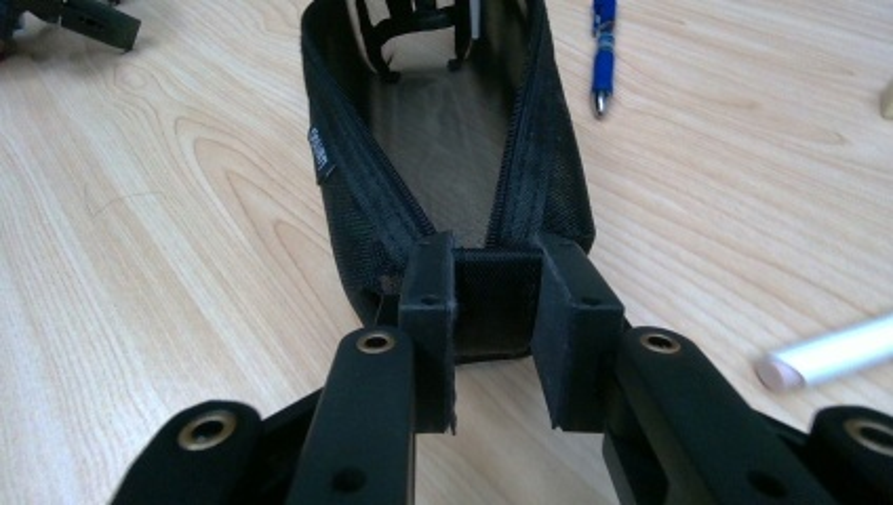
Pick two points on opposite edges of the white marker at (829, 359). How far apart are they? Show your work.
True size ≈ 1.3 cm
Edge pixels: (822, 336), (835, 378)
Size in the image = sqrt((835 - 822)^2 + (378 - 336)^2) = 44 px
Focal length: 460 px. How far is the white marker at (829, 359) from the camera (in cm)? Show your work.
Distance = focal length * true size / size in the image = 460 * 1.3 / 44 = 13.6 cm
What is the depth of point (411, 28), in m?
0.255
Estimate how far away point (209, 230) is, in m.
0.208
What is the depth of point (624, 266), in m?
0.182
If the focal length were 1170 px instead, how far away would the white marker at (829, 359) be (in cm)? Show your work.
Distance = focal length * true size / size in the image = 1170 * 1.3 / 44 = 34.6 cm
